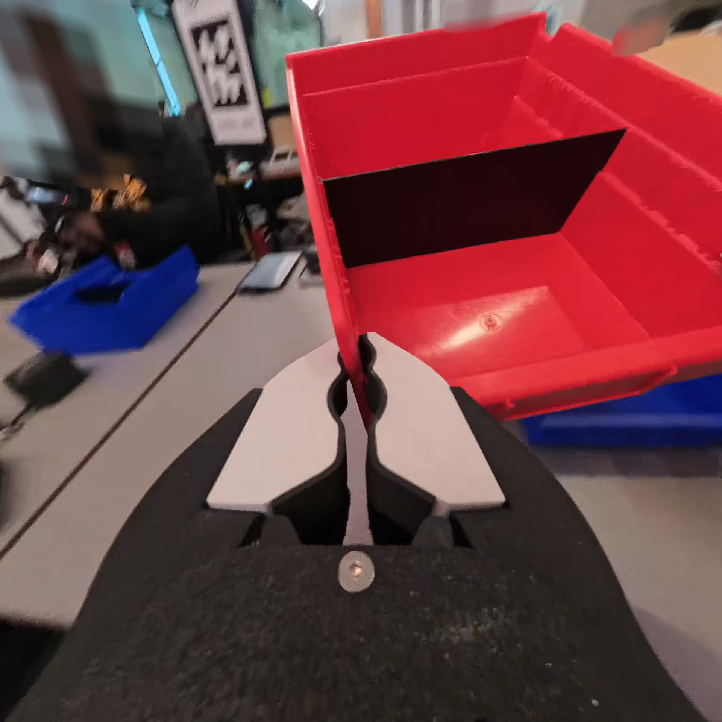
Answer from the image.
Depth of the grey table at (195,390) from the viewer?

The camera is 45.3 centimeters from the grey table at (195,390).

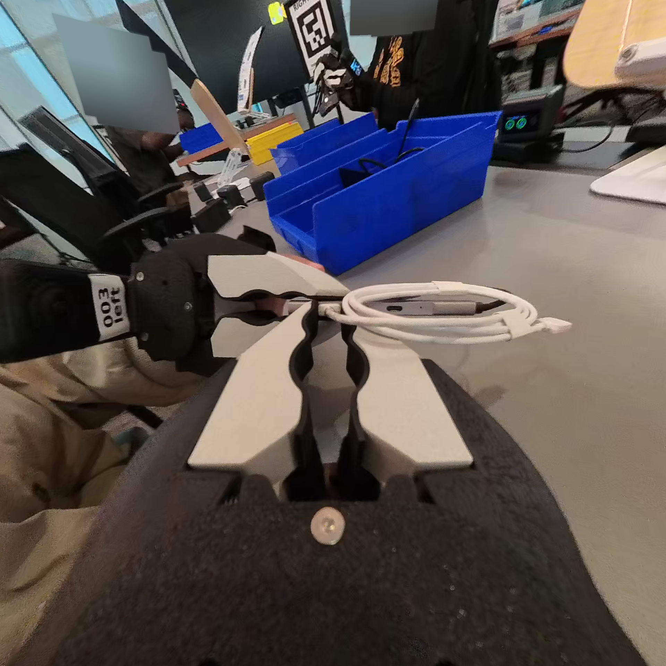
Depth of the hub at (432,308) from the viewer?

The camera is 13.1 centimeters from the hub at (432,308).

